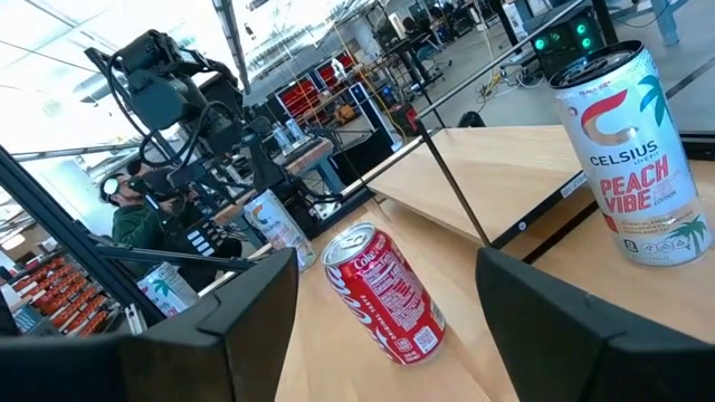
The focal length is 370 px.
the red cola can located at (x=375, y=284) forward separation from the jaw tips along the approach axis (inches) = 6.0
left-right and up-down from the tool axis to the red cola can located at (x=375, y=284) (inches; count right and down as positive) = 0.2, 4.2
